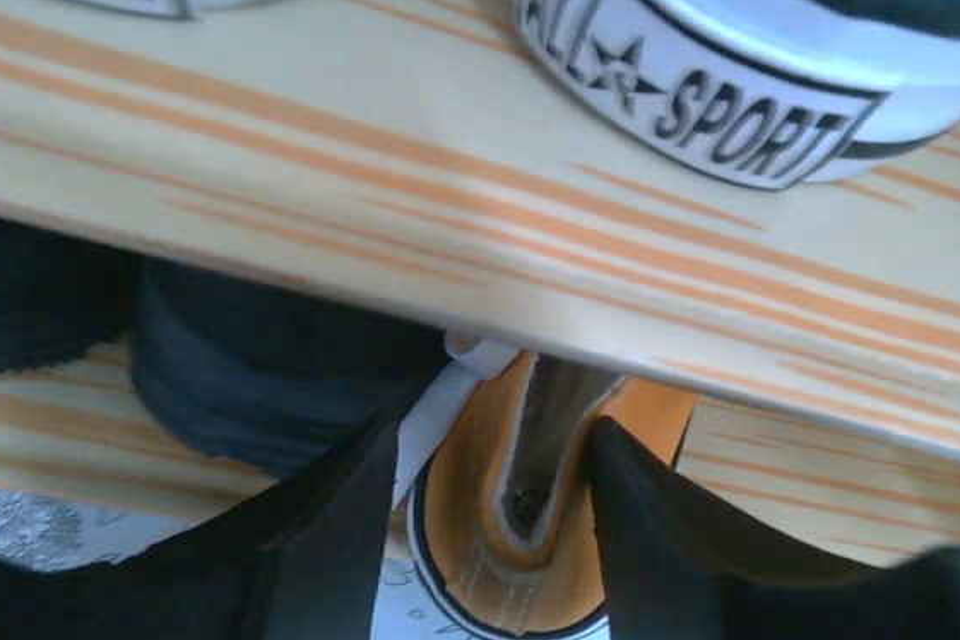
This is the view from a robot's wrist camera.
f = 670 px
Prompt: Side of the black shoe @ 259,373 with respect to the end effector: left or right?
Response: That's left.

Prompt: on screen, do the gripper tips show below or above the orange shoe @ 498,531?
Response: The gripper tips appear above the orange shoe @ 498,531 in the image.

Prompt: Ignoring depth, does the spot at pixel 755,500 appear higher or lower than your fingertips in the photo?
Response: The spot at pixel 755,500 is lower in the photo.

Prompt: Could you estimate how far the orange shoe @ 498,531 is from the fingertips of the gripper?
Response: roughly 2.3cm

